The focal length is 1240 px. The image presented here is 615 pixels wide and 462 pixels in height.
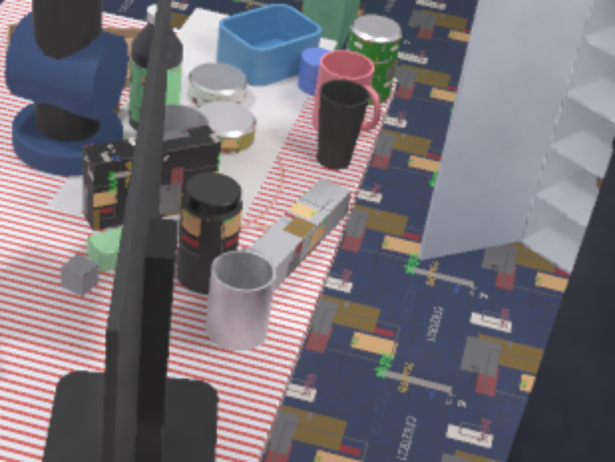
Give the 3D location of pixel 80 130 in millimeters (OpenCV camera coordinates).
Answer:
(-289, -128, 1587)

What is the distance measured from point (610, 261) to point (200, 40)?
71.2cm

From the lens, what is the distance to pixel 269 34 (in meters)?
1.928

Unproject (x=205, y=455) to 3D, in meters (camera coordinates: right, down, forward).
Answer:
(-0.102, 0.224, 1.231)

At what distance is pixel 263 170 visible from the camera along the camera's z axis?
165.7cm

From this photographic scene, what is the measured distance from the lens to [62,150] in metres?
1.575

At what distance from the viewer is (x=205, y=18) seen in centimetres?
196.7

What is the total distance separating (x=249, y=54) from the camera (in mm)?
1796

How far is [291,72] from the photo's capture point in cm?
185.2

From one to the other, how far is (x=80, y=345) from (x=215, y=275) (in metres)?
0.168

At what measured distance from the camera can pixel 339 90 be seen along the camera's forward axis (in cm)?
166.6

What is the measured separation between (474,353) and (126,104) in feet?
4.367

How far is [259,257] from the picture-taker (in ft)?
4.506
